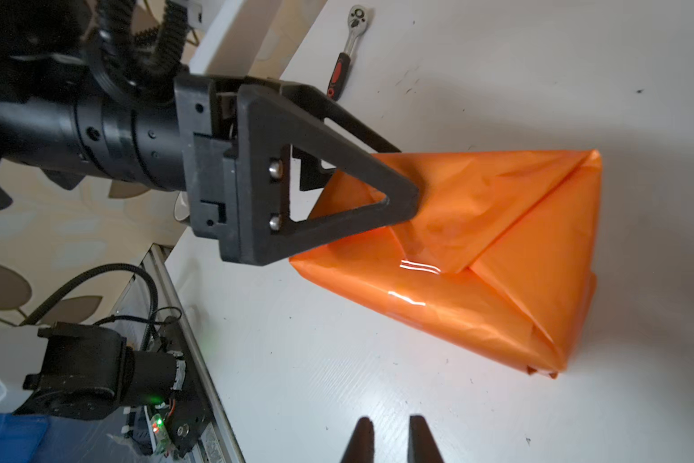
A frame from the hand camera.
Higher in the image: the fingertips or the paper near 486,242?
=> the paper near 486,242
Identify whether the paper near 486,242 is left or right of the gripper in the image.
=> right
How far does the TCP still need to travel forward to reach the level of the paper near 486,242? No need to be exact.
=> 5 centimetres
